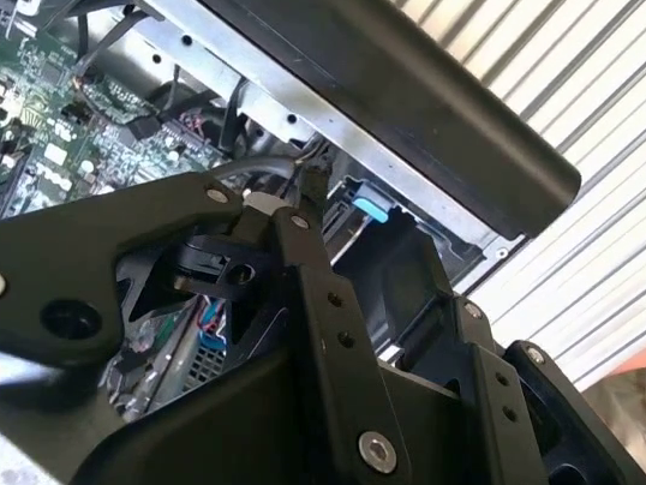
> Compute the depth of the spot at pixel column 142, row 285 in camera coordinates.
9.1 cm
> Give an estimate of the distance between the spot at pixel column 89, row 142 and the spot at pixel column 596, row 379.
49.2 cm
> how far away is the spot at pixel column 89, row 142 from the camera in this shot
34.1 cm
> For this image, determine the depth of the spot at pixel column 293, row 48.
16.1 cm
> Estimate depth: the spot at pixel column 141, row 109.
32.7 cm
